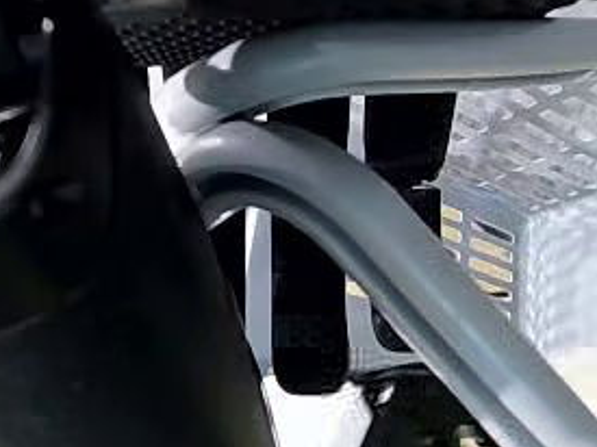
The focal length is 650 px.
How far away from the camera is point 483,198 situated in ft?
1.356

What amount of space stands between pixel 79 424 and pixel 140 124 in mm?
31

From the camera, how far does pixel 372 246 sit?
3.34 inches

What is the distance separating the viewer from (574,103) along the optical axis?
0.353 meters

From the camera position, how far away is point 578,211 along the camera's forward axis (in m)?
0.390

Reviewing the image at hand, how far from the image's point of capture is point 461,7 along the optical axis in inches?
3.44

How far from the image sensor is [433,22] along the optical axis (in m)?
0.089

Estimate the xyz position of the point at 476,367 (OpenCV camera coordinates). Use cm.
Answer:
(2.4, 1.9, 8.9)

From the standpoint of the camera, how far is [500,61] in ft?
0.313

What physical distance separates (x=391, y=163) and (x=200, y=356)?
0.092m

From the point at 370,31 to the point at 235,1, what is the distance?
0.112 feet

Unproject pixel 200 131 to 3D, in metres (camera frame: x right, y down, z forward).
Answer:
(-0.015, -0.014, 0.101)

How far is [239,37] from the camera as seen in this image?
9.2 centimetres

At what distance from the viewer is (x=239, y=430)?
0.078 metres

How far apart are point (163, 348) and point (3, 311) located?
1.6 cm

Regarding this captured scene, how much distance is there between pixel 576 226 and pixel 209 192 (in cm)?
33.2

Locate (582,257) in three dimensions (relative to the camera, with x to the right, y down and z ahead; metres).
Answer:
(0.156, 0.019, 0.374)

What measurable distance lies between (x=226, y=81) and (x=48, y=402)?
0.053 meters
